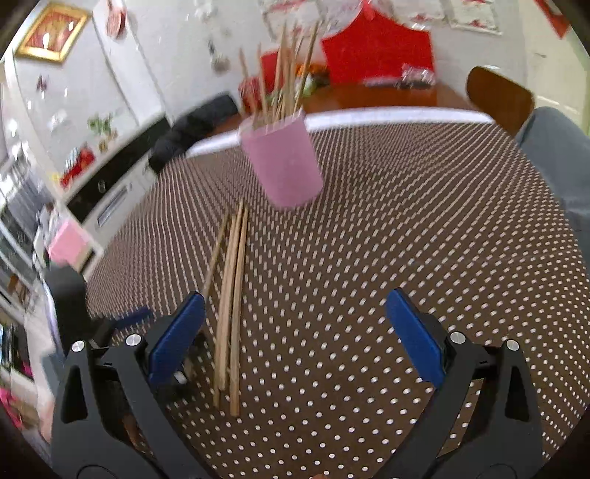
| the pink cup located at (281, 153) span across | 7.8 centimetres |
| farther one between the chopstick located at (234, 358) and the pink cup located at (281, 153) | The pink cup |
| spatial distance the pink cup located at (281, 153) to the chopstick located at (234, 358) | 21.2 centimetres |
